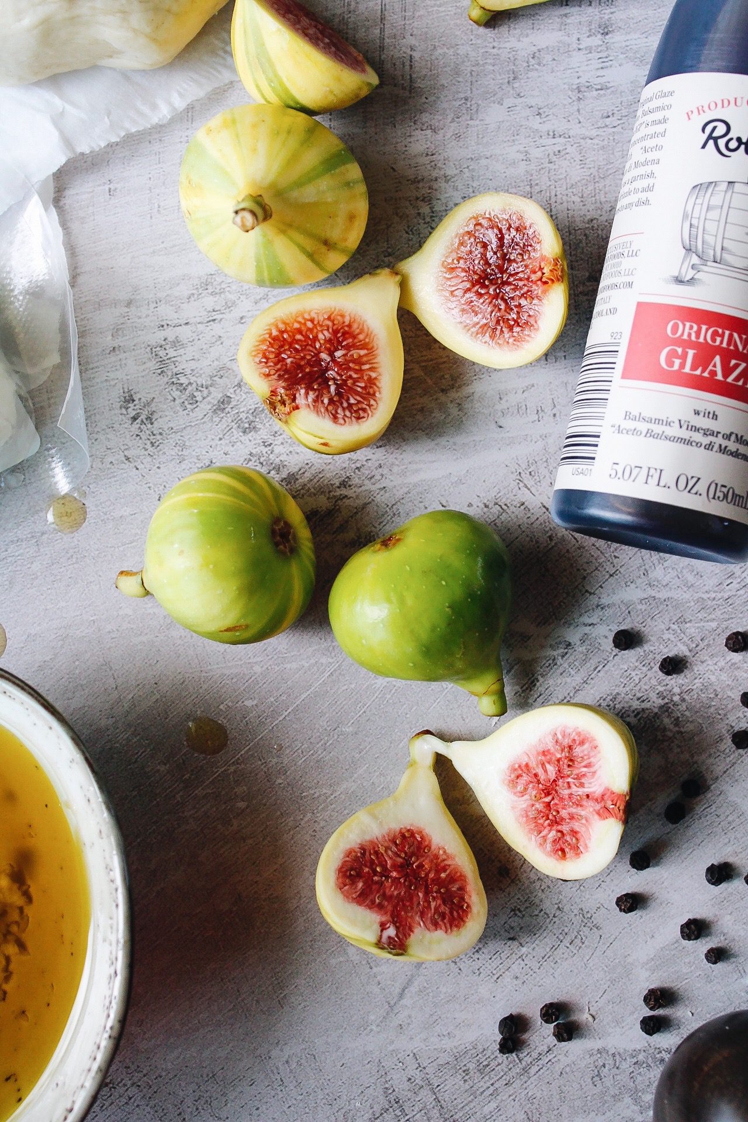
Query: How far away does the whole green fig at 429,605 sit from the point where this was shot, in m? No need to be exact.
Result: 0.27 m
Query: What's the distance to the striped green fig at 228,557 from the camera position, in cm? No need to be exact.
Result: 27 cm
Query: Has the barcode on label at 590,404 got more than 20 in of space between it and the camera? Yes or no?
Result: No
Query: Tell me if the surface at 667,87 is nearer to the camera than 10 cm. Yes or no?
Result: No
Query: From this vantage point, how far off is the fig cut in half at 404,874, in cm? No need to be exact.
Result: 29 cm
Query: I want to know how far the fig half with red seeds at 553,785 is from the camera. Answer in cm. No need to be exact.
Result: 28 cm
